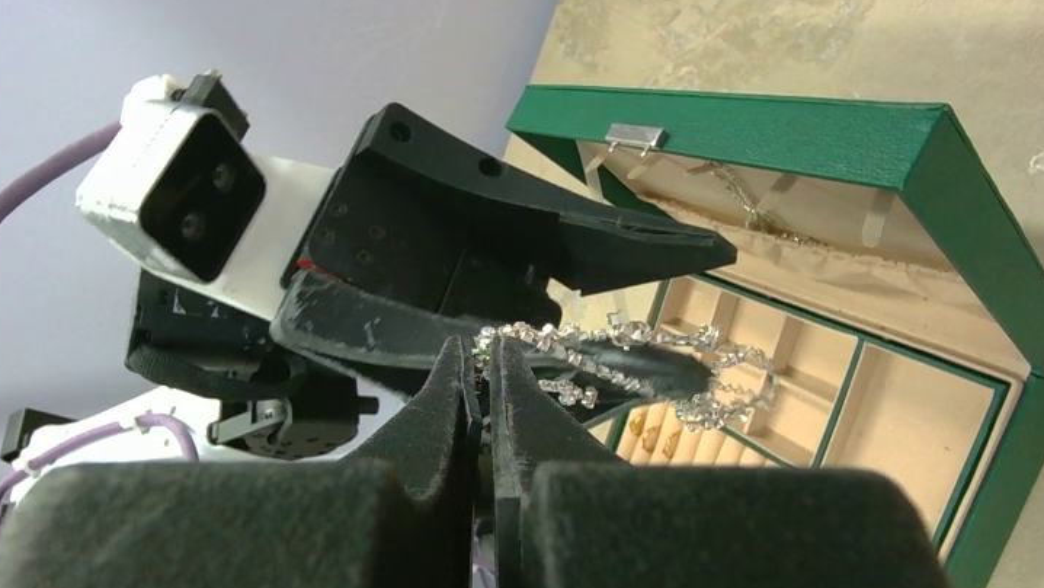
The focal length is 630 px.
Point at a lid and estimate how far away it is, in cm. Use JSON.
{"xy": [844, 185], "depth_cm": 20.1}
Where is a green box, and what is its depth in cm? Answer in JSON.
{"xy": [929, 392], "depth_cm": 32.4}
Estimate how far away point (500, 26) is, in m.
0.753
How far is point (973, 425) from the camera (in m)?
0.307
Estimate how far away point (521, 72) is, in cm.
78.2
